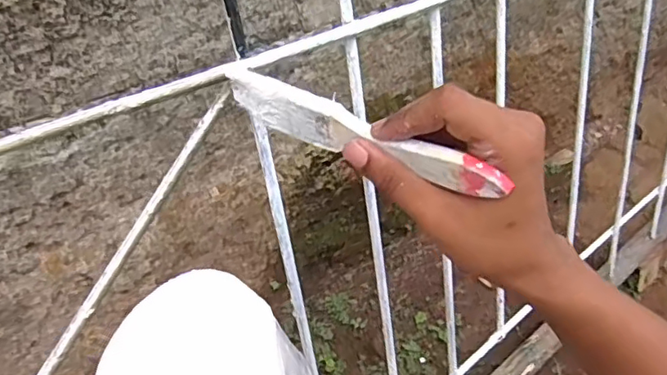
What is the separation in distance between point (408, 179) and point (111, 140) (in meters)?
0.498

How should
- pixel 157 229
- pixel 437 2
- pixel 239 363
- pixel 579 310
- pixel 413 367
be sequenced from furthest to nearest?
pixel 413 367 > pixel 157 229 > pixel 437 2 > pixel 579 310 > pixel 239 363

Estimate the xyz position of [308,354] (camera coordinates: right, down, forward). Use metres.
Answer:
(-0.021, 0.143, 0.493)

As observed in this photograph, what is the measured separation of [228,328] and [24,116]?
47.2 centimetres

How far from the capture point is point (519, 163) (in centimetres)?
27.9

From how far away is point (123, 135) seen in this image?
69.5cm

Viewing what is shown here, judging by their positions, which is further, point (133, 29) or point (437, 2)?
point (133, 29)

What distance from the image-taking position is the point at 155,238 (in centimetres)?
77.3

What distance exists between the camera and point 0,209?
64.4 centimetres

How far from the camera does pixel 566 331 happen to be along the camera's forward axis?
1.099 feet

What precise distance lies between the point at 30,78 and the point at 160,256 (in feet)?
0.935

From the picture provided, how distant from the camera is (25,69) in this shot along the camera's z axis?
1.943ft

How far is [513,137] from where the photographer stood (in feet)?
0.896

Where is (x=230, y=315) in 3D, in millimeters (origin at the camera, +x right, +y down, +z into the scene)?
(-47, 59, 265)

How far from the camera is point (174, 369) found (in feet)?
0.838

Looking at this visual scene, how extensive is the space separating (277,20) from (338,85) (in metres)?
0.153

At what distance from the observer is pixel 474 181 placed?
280 mm

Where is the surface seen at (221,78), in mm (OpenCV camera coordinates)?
(-66, -65, 339)

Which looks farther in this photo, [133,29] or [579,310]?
[133,29]

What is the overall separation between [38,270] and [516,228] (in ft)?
2.017

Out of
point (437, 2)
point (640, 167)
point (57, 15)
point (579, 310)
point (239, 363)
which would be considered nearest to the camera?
point (239, 363)

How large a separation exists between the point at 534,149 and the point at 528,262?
64 mm

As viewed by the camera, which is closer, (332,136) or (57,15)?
(332,136)
